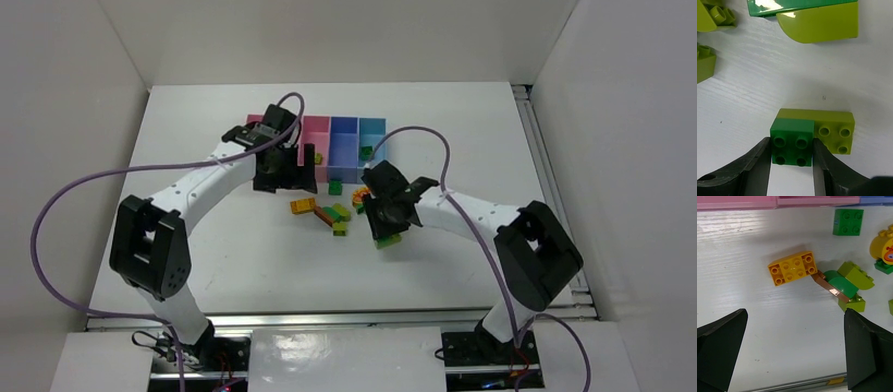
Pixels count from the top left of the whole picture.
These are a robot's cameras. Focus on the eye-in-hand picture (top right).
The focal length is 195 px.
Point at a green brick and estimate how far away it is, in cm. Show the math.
Position in the image: (792, 142)
Opposite edges: (789, 164), (792, 118)
Size in the image = √((792 − 789)² + (164 − 118)²) = 46 px
Real size ≈ 3.5 cm
Distance from the camera = focal length × real size / size in the image = 195 × 3.5 / 46 = 14.8 cm
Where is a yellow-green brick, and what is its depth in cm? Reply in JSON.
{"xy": [835, 131], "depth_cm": 15.5}
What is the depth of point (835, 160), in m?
0.099
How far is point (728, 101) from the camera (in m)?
0.176
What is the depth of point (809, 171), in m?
0.203
